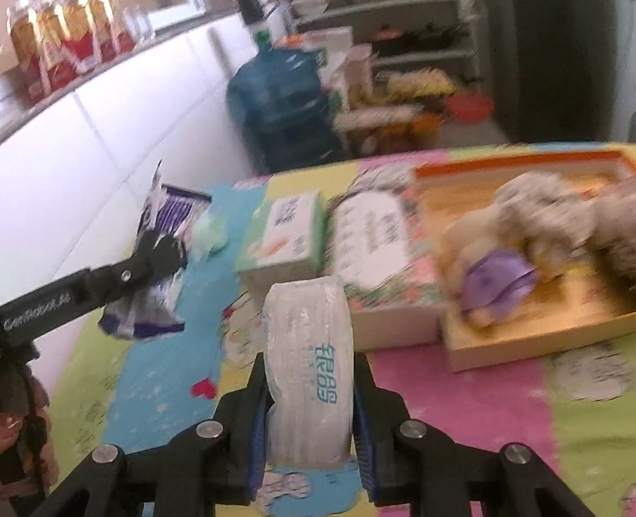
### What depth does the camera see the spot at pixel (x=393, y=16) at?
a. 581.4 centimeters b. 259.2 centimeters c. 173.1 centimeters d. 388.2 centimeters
c. 173.1 centimeters

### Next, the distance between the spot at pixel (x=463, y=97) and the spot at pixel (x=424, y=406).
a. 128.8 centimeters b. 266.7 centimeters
a. 128.8 centimeters

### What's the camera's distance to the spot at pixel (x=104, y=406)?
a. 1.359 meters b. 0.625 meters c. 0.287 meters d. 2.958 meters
c. 0.287 meters

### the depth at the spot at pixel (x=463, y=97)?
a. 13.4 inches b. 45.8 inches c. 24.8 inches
b. 45.8 inches

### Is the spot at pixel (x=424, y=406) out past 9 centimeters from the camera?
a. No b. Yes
b. Yes

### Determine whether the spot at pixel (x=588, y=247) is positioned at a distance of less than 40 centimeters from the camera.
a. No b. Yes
b. Yes

